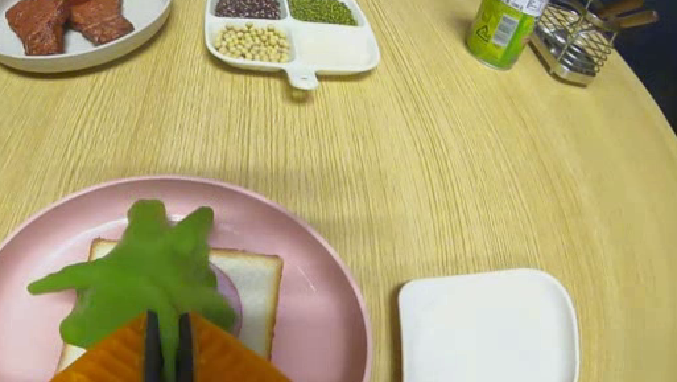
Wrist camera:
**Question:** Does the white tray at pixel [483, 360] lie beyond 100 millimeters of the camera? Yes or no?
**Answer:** Yes

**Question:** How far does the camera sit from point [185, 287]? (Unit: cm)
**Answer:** 15.1 centimeters

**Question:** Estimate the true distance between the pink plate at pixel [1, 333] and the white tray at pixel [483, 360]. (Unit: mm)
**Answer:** 271 millimeters

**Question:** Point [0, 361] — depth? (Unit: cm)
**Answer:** 14.9 centimeters

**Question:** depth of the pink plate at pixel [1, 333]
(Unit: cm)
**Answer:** 15.7 centimeters

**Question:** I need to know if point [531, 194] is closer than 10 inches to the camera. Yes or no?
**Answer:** No

